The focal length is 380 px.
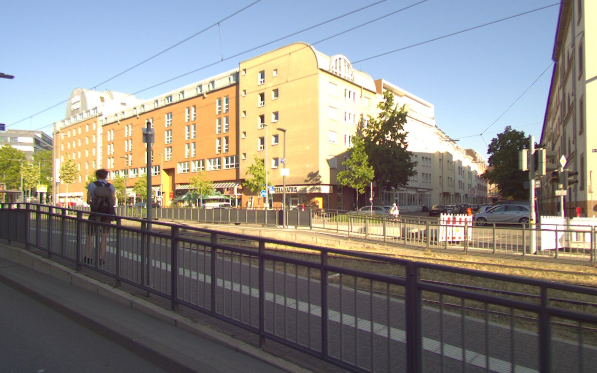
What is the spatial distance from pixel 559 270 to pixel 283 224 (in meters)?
11.3

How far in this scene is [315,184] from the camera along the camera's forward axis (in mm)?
43407

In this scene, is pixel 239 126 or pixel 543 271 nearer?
pixel 543 271

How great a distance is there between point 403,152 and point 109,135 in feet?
199

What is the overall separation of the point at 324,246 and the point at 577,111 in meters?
20.6

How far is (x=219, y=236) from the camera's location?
16.7m

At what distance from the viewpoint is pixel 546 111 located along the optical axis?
58.2 m

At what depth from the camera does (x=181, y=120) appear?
59.9 meters

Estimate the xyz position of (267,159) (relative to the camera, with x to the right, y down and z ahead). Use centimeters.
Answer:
(-381, -319, 4644)

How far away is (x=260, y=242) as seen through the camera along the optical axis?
14.6m

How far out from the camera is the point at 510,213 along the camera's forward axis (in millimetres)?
26916

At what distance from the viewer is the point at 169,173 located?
210 ft

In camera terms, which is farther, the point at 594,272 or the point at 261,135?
the point at 261,135

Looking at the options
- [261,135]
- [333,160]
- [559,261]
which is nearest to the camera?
[559,261]

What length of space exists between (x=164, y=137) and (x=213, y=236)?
50.9 metres

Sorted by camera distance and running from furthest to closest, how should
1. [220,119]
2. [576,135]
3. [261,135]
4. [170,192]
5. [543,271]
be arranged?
[170,192], [220,119], [261,135], [576,135], [543,271]

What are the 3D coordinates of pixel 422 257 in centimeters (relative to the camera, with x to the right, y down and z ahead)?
(342, 190, 1055)

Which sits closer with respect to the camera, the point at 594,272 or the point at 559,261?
the point at 594,272

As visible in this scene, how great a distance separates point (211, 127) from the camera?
54.8 metres

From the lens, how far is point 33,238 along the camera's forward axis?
25.1 feet

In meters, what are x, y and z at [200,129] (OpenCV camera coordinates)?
(-14.69, -8.24, 56.58)

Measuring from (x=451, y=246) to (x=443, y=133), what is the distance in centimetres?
7290

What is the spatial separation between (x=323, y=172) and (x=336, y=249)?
3009cm
